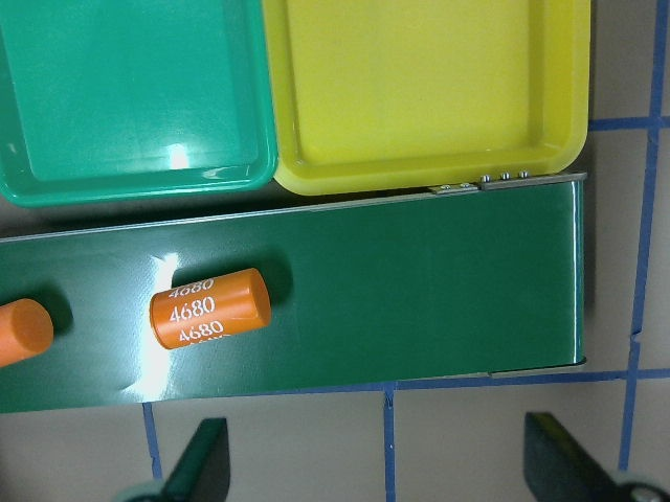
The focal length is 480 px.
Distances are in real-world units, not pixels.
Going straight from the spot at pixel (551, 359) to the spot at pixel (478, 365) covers 5.9cm.
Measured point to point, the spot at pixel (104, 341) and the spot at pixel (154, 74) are 23.0cm apart.
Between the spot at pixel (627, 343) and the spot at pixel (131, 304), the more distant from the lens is the spot at pixel (627, 343).
